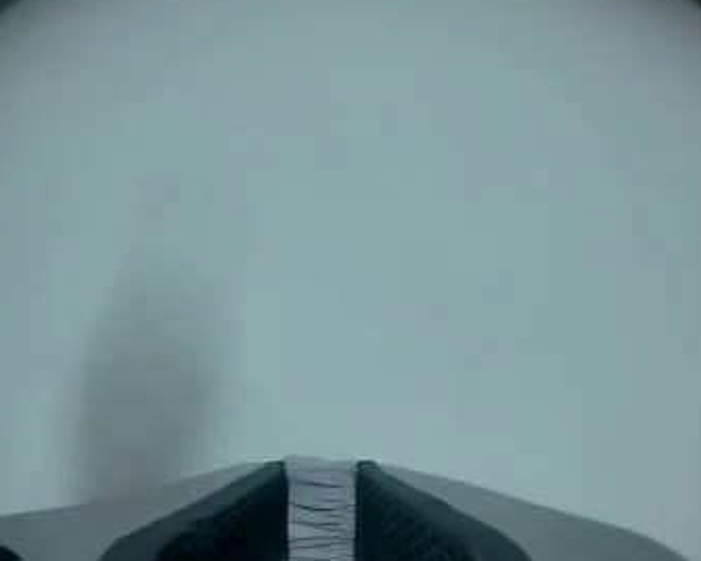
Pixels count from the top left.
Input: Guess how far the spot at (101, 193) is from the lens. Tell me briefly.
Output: 54.9 cm.
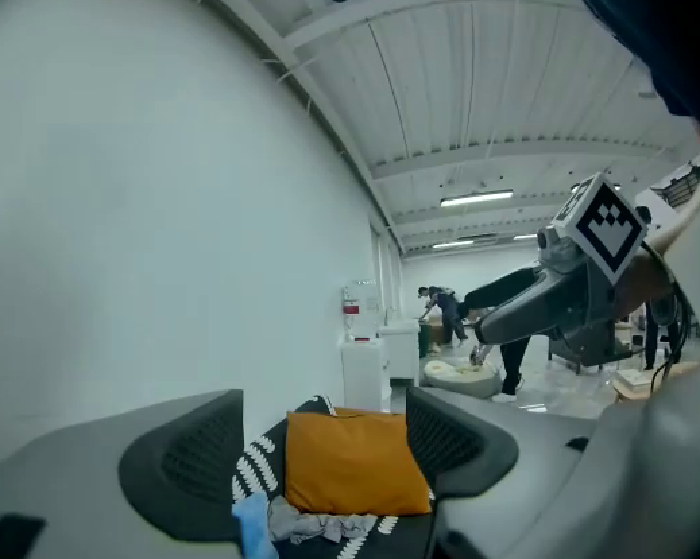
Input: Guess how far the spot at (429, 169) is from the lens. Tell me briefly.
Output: 260.5 cm.
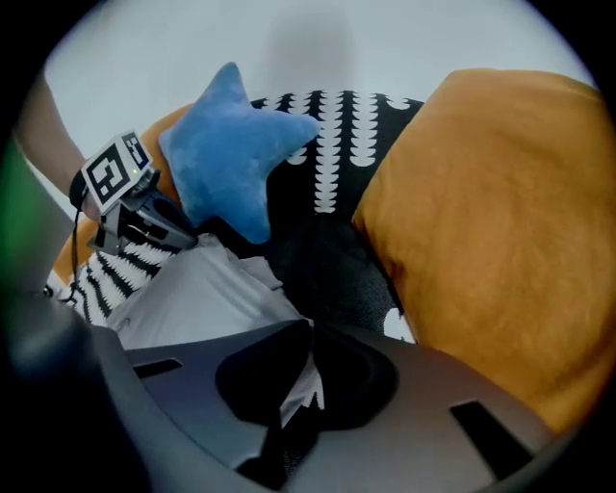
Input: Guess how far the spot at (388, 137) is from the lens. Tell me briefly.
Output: 20.6 cm.
